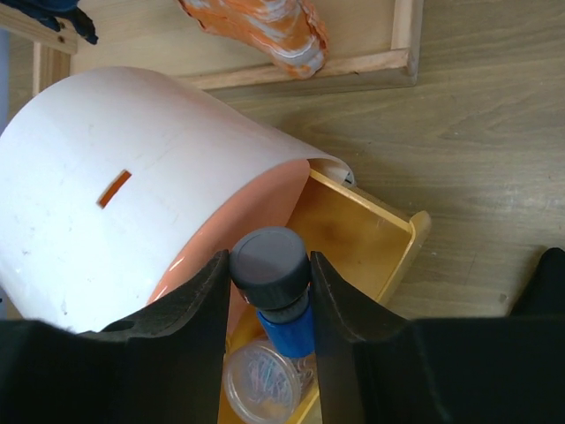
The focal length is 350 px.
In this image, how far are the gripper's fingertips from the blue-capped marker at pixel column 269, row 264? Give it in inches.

0.7 in from the fingertips.

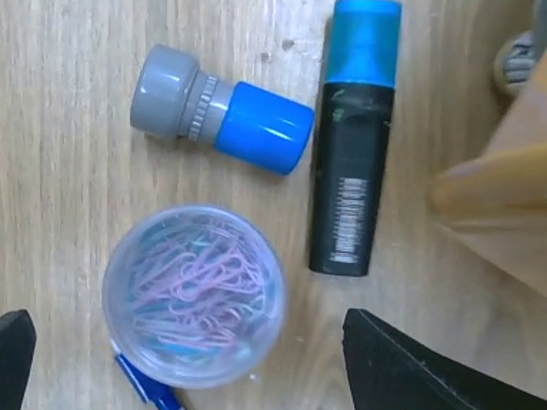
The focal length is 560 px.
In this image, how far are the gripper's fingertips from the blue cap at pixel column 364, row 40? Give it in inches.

5.1 in from the fingertips.

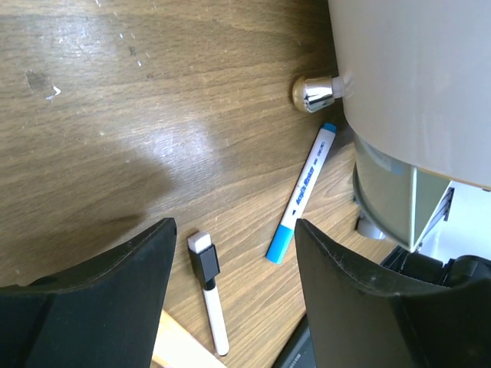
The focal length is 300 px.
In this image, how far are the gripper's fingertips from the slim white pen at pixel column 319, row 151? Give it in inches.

5.0 in from the fingertips.

